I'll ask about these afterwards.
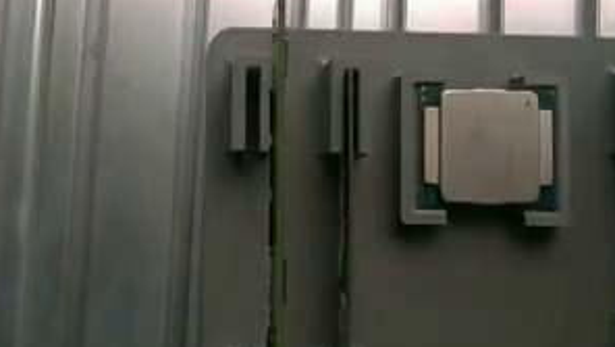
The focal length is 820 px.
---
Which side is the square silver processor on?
right
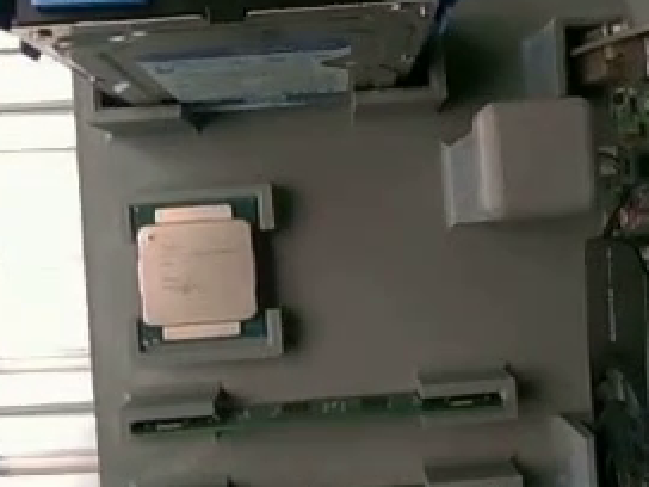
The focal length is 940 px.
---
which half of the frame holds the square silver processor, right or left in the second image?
left
